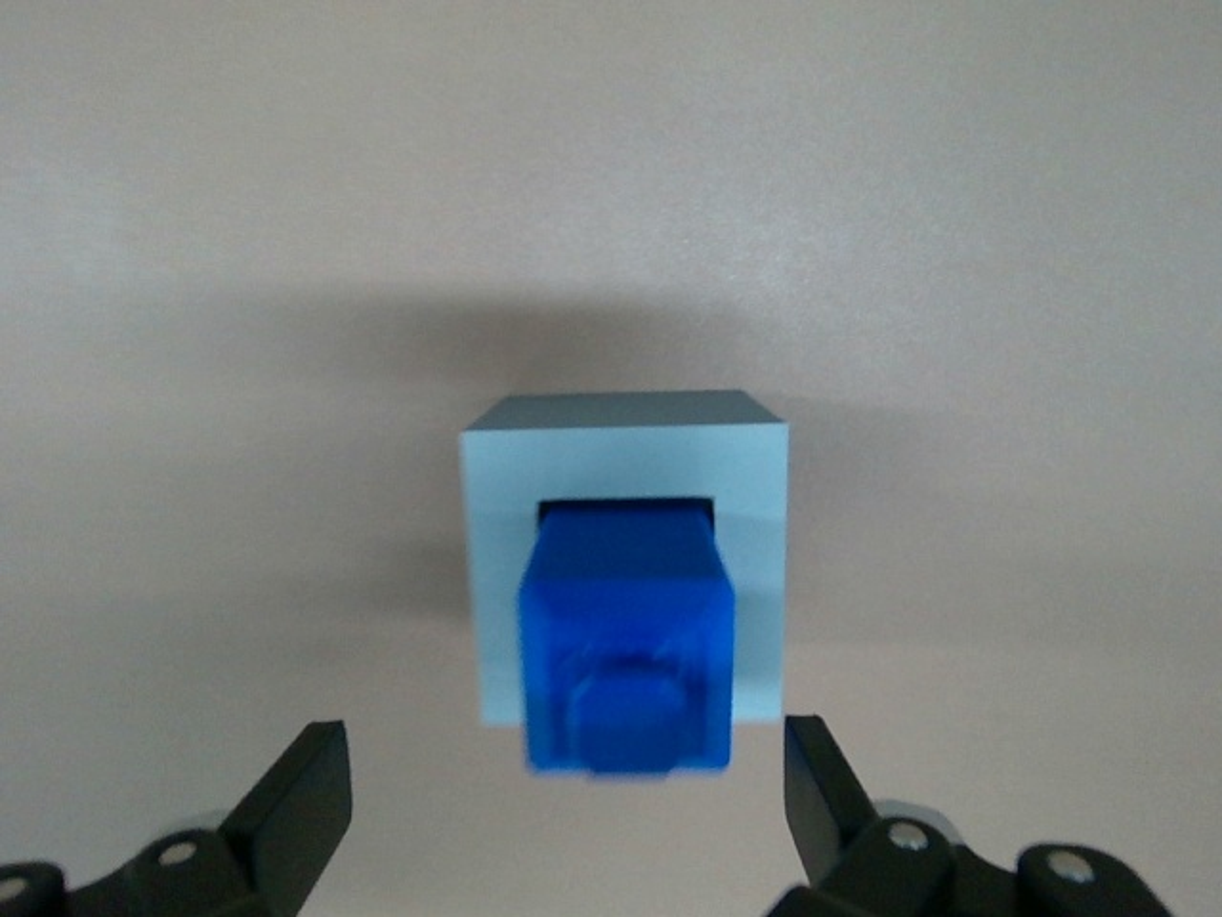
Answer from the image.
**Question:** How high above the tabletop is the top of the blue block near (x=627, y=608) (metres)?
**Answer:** 0.148

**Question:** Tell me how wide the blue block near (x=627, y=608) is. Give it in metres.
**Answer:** 0.044

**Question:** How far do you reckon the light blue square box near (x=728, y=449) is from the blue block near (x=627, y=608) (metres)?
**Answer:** 0.071

